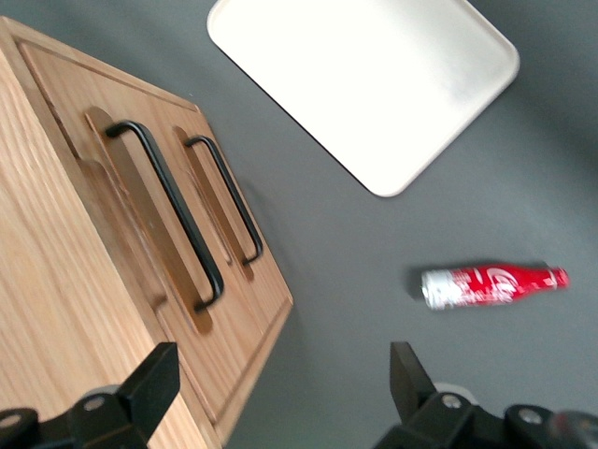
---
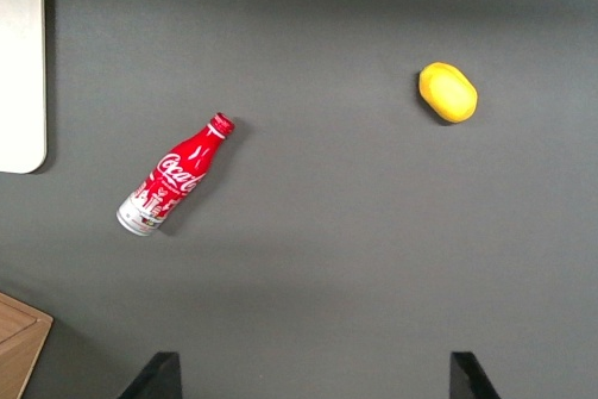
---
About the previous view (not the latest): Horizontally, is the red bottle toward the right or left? right
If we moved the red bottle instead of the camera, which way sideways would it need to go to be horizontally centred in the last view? right
